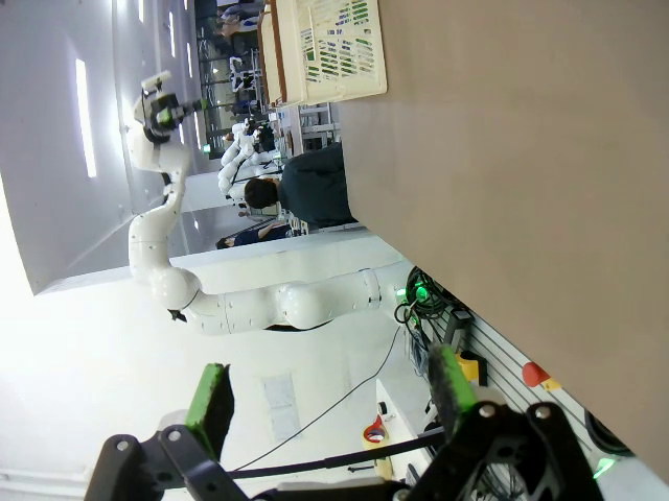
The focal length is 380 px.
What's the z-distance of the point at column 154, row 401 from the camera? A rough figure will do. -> Somewhere near 80 in.
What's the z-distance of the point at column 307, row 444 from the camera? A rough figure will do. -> Somewhere near 92 in.
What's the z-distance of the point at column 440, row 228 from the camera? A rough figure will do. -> Somewhere near 23 in.
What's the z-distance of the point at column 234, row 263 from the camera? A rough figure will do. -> Somewhere near 72 in.
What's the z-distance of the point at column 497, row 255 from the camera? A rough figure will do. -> Somewhere near 18 in.
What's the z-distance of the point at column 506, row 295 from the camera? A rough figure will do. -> Somewhere near 18 in.
